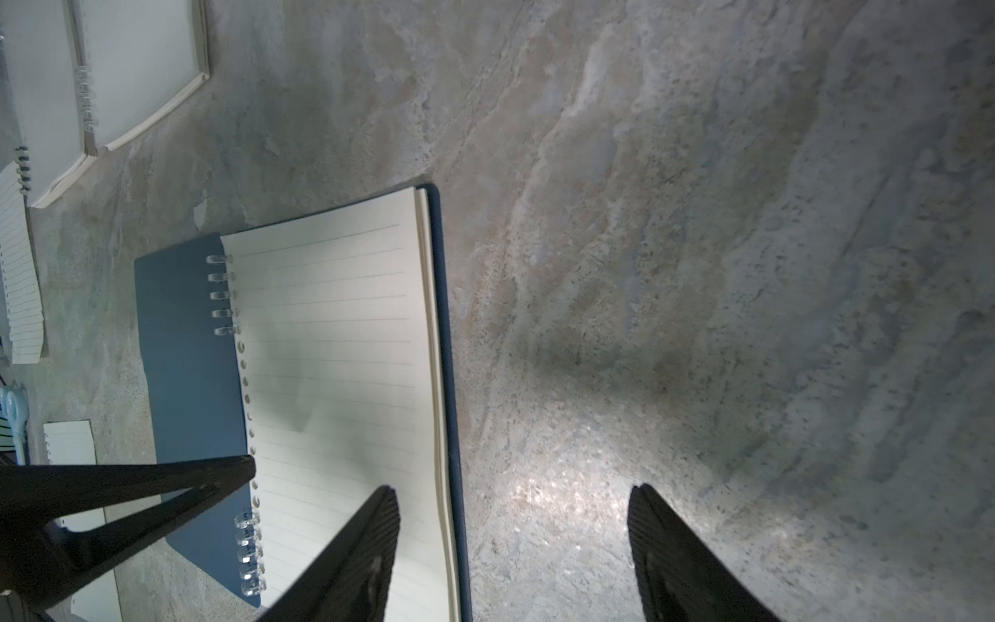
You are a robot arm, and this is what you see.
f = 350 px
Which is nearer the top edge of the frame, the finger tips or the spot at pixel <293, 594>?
The finger tips are closer to the top edge than the spot at pixel <293, 594>.
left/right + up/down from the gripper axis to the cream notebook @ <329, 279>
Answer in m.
Move 0.090m left and 0.021m up.
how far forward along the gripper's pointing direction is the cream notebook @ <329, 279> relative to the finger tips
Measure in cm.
10.1cm in the pointing direction.
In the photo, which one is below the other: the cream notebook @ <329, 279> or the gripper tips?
In the photo, the gripper tips are below the cream notebook @ <329, 279>.
